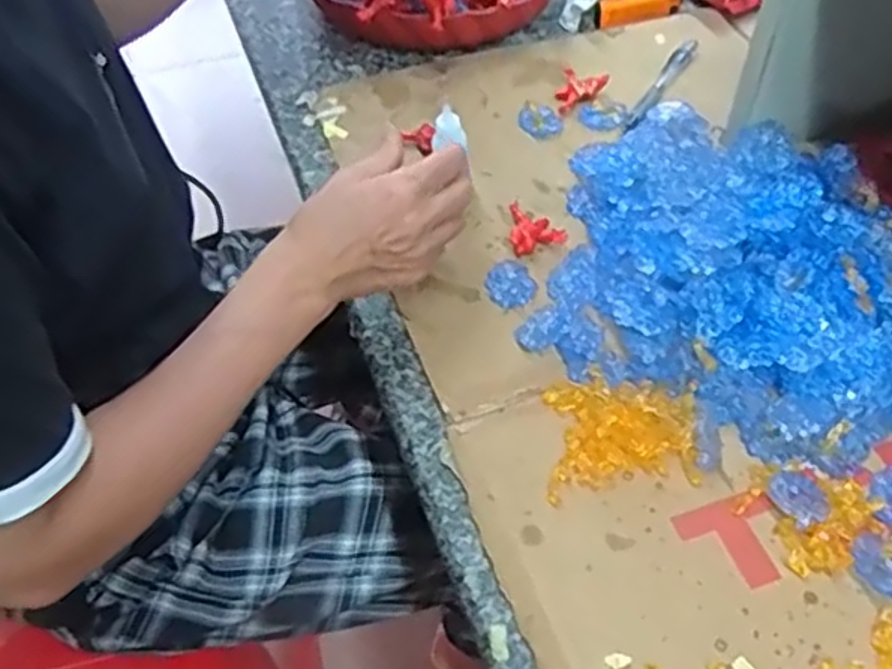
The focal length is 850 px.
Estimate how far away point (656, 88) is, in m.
0.664
